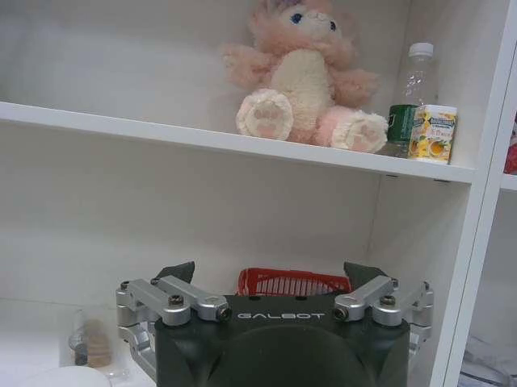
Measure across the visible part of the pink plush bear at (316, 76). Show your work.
True size ≈ 23.0 cm
Edges: (229, 76), (376, 76)
Apparent size = 376 - 229 = 147 px
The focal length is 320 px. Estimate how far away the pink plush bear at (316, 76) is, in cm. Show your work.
Distance from the camera = focal length · true size / apparent size = 320 · 23.0 / 147 = 50.1 cm
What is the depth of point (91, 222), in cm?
59.2
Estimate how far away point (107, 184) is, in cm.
58.6
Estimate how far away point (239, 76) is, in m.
0.48
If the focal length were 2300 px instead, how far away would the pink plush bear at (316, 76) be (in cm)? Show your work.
Distance from the camera = focal length · true size / apparent size = 2300 · 23.0 / 147 = 359.9 cm
